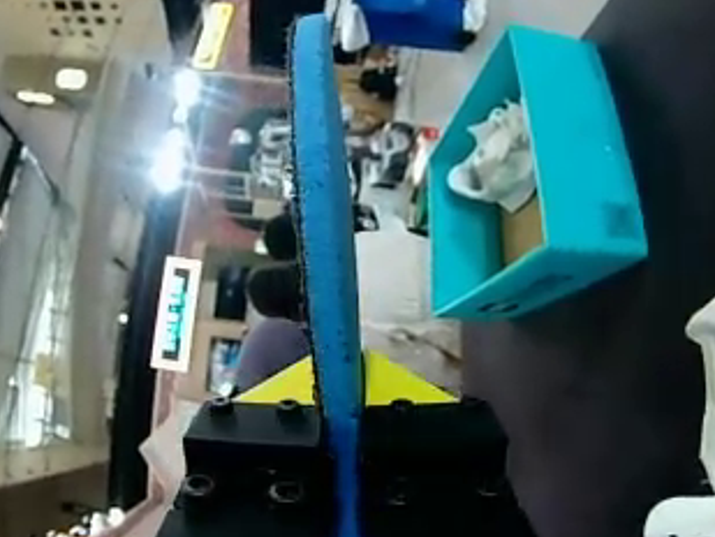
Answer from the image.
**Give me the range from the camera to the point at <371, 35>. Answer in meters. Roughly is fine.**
3.01 meters.

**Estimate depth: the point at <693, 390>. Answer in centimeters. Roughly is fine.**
39 centimeters.

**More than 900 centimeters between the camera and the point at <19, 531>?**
No.

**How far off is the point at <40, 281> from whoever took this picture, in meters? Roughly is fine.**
6.04 meters.

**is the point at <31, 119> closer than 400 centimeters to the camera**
No.

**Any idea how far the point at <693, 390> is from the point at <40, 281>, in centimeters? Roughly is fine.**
748 centimeters.

